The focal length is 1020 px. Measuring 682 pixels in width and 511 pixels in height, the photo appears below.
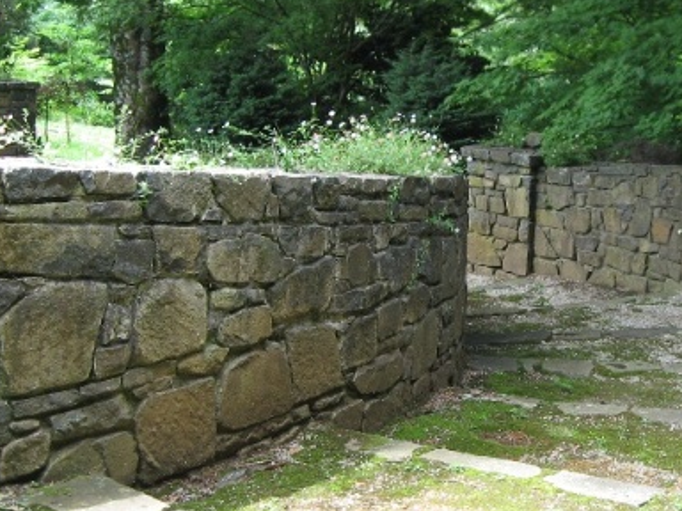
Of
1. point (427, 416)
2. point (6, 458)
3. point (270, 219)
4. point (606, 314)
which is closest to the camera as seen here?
point (6, 458)

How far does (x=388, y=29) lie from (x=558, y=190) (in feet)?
10.1

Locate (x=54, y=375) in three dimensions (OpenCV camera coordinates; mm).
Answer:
(-959, 408, 3618)

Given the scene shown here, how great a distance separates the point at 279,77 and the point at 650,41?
503cm

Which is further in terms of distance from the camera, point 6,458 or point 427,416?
point 427,416

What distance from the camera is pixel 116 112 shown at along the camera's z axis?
38.9 feet

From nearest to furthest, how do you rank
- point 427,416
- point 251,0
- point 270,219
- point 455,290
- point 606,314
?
point 270,219 → point 427,416 → point 455,290 → point 606,314 → point 251,0

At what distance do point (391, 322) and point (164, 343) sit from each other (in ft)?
6.36

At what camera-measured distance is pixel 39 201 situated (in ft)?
11.6

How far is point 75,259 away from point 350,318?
1.89 m

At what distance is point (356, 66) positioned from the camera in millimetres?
12992

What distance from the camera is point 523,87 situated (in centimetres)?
1059

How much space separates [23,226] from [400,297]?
8.95ft

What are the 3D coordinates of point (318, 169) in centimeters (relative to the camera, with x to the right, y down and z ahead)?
(-11, -47, 559)

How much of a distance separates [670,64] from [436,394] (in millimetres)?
4314

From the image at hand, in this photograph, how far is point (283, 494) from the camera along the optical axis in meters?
4.05

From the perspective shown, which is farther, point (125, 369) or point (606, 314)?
point (606, 314)

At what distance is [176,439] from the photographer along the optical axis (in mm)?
4114

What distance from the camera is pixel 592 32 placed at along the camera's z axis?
956cm

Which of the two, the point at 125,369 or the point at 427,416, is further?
the point at 427,416

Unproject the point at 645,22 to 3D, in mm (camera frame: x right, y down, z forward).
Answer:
(2780, -2145, 9036)

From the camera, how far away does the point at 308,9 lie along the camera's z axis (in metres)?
11.1

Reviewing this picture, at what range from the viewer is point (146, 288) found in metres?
3.92
